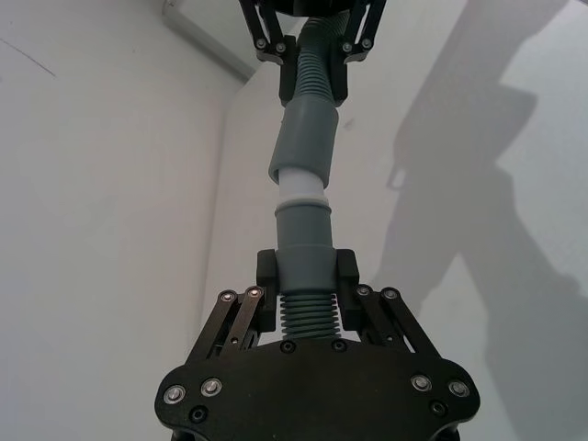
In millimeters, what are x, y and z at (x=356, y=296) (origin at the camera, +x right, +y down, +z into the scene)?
(25, 30, 145)

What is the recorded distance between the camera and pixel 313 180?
16.3cm

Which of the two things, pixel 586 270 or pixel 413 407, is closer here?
pixel 413 407

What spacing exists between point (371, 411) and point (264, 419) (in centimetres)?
3.0

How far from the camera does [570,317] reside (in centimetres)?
18.6

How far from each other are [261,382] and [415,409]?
44 millimetres

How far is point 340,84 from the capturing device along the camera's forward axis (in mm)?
179

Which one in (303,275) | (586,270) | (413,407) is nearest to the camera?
(413,407)

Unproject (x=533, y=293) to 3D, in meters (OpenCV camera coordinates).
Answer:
(0.137, 0.041, 0.204)

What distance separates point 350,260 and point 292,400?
0.219 ft

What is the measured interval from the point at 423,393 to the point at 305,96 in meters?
0.136

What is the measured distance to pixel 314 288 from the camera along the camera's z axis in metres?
0.148

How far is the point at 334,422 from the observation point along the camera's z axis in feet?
0.320

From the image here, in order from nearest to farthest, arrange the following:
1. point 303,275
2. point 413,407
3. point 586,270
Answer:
point 413,407, point 303,275, point 586,270

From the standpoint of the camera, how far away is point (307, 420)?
0.320ft

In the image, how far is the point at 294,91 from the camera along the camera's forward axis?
0.178 m

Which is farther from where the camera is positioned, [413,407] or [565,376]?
[565,376]

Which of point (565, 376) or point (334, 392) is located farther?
point (565, 376)

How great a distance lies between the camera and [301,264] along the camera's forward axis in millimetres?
151

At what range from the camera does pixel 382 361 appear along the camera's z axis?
11.3 centimetres

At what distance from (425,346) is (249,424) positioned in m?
0.067

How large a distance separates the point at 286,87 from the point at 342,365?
13.2 cm

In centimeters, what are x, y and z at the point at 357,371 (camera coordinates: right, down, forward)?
(2.0, 4.6, 11.0)
